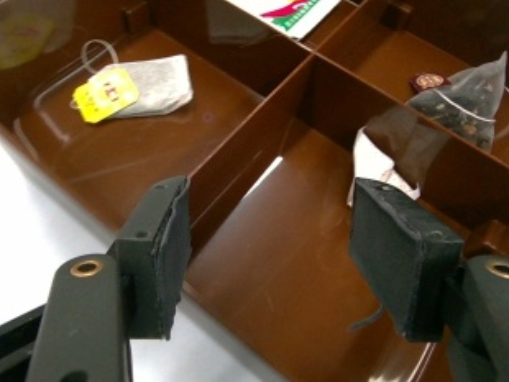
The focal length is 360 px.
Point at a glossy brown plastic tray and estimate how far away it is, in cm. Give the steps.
Position in the image: (289, 94)
Opposite edges: (262, 25), (262, 356)
Apparent span = 356 - 25 = 331 px
Physical span: about 16.0 cm
Depth = focal length * physical span / apparent span = 360 * 16.0 / 331 = 17.4 cm
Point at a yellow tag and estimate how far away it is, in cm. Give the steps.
Position in the image: (107, 92)
Opposite edges: (79, 108), (129, 80)
Apparent span = sqrt((129 - 79)^2 + (108 - 80)^2) = 57 px
Physical span: about 3.2 cm
Depth = focal length * physical span / apparent span = 360 * 3.2 / 57 = 20.2 cm
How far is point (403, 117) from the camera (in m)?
0.167
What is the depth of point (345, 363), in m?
0.156
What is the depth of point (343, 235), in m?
0.183
